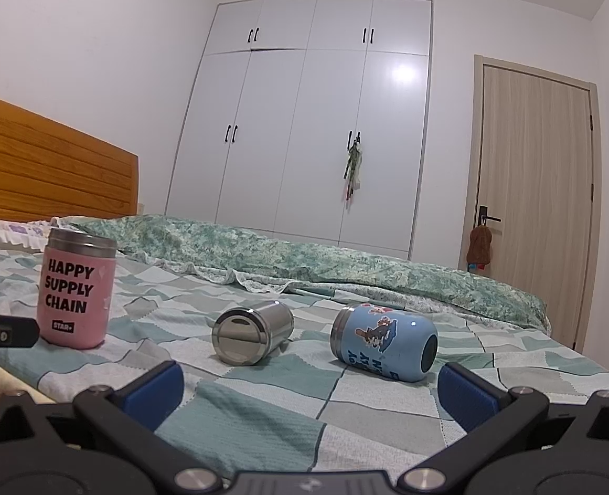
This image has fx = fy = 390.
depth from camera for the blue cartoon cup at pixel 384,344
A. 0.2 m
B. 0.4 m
B
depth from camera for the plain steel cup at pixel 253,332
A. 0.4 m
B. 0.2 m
A
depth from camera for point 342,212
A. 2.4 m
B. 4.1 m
A
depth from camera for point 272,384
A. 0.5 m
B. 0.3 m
B
